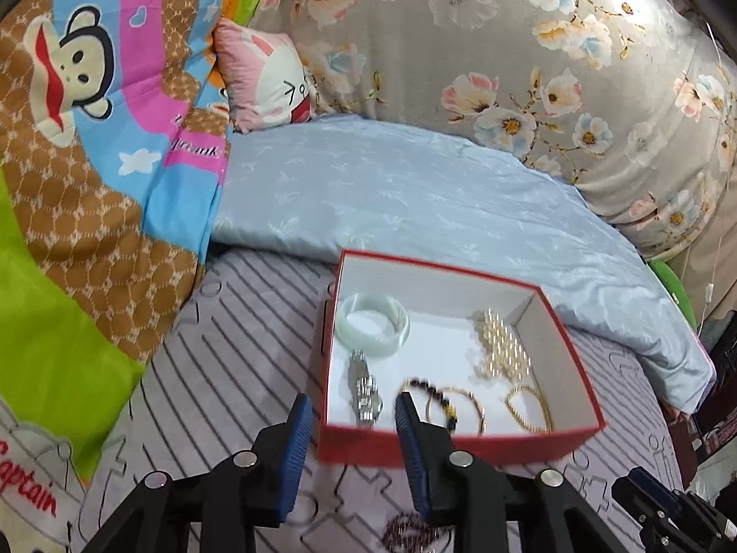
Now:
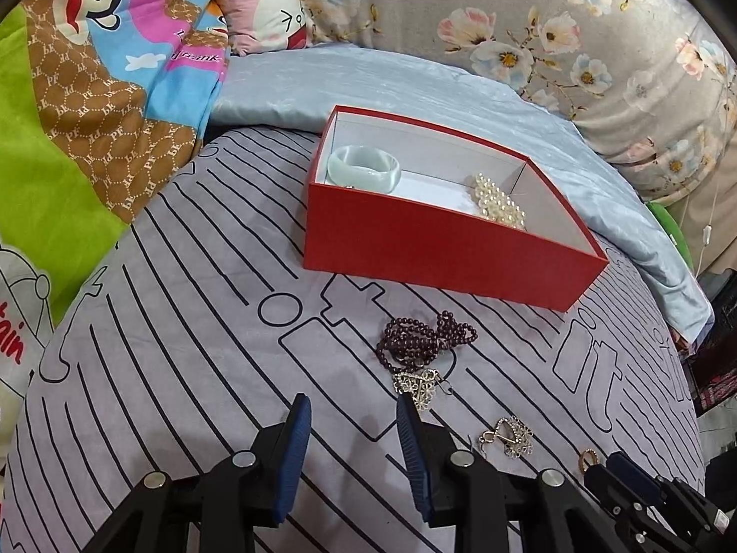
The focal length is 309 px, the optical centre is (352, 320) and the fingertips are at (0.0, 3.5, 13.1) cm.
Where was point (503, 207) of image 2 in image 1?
[511, 359]
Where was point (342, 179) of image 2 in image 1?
[350, 342]
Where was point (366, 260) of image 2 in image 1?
[374, 450]
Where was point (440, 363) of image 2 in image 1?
[438, 543]
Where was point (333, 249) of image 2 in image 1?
[344, 442]
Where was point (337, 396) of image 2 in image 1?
out of view
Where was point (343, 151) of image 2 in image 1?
[351, 301]
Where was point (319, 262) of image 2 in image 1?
[331, 455]
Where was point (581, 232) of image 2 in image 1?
[584, 388]
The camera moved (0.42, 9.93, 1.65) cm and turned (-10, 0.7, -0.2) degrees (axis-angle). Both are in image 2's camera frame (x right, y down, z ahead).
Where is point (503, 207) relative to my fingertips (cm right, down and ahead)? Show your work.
Same point in image 1: (511, 359)
Lens distortion: too large to triangulate
Depth by eye ≈ 26.0 cm
Right of the camera ≈ 14.8 cm
Down from the camera ≈ -11.0 cm
From the fingertips = (right, down, depth) - fingertips = (14.8, -11.0, 26.0) - (0.0, 3.5, 13.1) = (14.8, -14.5, 12.9) cm
Would closing now pinch that exact spot? no
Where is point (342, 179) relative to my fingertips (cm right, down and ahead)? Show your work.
Same point in image 1: (350, 342)
Lens distortion: too large to triangulate
Depth by eye ≈ 26.0 cm
Right of the camera ≈ -0.9 cm
Down from the camera ≈ -12.8 cm
From the fingertips = (right, down, depth) - fingertips = (-0.9, -12.8, 26.0) - (0.0, 3.5, 13.1) = (-0.9, -16.3, 12.9) cm
Would closing now pinch that exact spot? no
